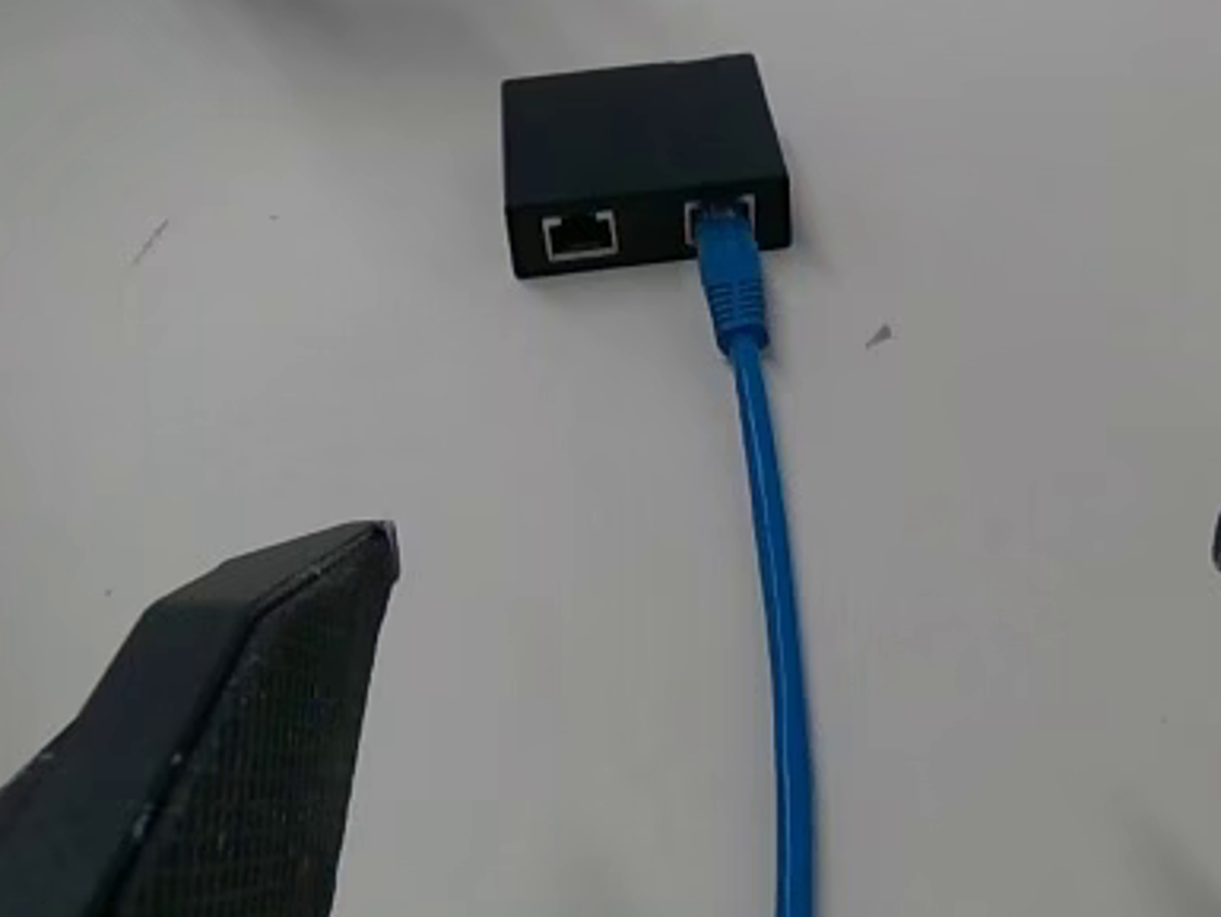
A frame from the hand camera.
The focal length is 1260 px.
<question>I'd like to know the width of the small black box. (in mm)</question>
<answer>53 millimeters</answer>
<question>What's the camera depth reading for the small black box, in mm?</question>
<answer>246 millimeters</answer>
